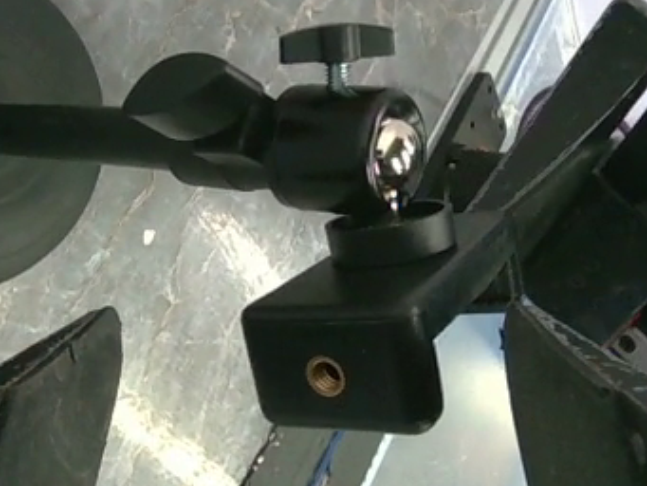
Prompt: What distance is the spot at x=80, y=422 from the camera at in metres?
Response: 0.121 m

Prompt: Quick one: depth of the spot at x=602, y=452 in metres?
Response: 0.094 m

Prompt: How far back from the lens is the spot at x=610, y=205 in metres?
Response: 0.226 m

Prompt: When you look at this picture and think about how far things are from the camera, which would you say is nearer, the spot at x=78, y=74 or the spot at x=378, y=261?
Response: the spot at x=378, y=261

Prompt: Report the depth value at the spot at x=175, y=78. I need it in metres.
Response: 0.151 m

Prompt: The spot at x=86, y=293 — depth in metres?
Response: 0.306 m

